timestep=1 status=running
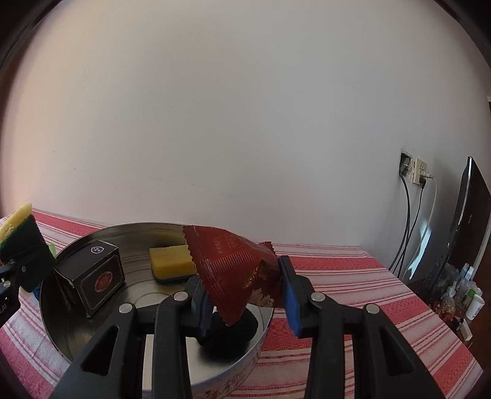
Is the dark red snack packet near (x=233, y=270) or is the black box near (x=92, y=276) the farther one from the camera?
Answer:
black box
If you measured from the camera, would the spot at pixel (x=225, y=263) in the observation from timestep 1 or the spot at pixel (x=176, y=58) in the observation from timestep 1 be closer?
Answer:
spot at pixel (x=225, y=263) in the observation from timestep 1
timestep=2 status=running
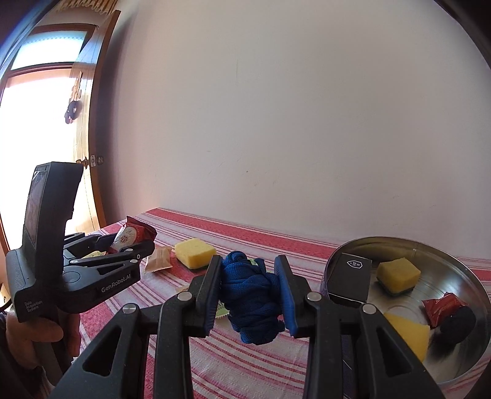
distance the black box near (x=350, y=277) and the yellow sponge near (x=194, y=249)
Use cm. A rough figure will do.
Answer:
24
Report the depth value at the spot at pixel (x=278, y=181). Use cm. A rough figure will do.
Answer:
42
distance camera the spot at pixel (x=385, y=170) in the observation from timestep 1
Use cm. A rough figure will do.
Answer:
42
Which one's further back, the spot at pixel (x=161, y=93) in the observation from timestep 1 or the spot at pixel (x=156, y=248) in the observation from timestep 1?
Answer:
spot at pixel (x=161, y=93) in the observation from timestep 1
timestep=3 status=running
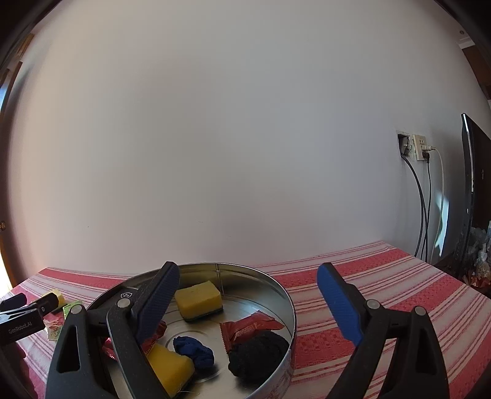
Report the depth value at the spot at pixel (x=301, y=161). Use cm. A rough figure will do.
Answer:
39
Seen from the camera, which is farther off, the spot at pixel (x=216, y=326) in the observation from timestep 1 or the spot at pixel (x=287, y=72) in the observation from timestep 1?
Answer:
spot at pixel (x=287, y=72) in the observation from timestep 1
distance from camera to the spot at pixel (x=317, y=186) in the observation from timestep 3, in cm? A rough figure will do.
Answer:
40
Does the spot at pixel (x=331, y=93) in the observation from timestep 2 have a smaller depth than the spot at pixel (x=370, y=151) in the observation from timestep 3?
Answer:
yes
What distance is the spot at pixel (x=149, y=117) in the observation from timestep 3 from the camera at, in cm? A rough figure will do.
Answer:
35
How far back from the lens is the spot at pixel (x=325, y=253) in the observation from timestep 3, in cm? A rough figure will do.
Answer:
43
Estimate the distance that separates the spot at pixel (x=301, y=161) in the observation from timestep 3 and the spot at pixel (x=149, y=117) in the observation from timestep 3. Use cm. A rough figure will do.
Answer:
36
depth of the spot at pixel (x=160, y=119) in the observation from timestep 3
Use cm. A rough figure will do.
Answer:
35
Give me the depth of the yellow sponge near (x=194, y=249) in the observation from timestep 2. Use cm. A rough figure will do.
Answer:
30
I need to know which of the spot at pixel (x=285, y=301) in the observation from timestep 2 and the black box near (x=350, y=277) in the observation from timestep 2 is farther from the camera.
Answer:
black box near (x=350, y=277) in the observation from timestep 2
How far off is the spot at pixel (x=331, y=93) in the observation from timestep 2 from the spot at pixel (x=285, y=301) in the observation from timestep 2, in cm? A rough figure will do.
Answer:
40
